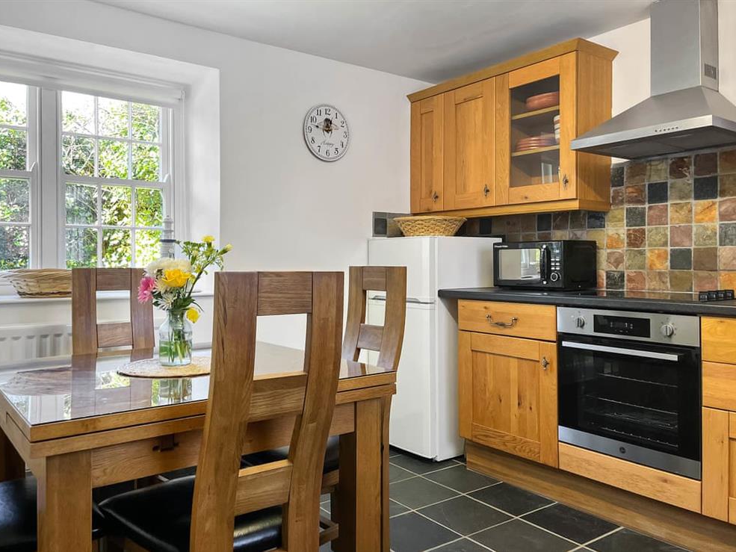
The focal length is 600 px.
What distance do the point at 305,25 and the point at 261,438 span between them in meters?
2.37

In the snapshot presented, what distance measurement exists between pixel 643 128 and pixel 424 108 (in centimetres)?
161

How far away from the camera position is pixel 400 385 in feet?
11.4

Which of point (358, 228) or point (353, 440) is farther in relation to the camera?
point (358, 228)

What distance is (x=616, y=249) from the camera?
3249mm

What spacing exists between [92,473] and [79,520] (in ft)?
0.31

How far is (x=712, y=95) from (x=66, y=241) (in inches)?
124

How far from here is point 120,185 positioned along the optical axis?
331cm

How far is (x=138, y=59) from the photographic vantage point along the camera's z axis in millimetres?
3116

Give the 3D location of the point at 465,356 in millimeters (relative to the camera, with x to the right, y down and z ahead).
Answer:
(523, 431, 3230)

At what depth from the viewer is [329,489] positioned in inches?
76.6

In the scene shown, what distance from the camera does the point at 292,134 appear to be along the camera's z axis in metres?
3.55

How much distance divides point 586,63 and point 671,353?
158cm

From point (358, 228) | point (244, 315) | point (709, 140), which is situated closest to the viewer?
point (244, 315)

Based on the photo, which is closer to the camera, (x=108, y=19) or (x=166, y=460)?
(x=166, y=460)

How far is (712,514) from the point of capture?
7.25 feet

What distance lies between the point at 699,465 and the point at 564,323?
0.77 metres

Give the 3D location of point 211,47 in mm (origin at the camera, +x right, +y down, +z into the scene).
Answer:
(-846, -1232, 3260)

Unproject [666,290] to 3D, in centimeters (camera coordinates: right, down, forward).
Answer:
(149, 7, 302)

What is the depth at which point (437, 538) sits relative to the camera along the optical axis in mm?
2414

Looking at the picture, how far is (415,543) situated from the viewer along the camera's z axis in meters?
2.37

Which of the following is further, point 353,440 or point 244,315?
point 353,440

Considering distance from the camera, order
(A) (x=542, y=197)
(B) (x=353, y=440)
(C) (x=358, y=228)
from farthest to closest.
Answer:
(C) (x=358, y=228)
(A) (x=542, y=197)
(B) (x=353, y=440)
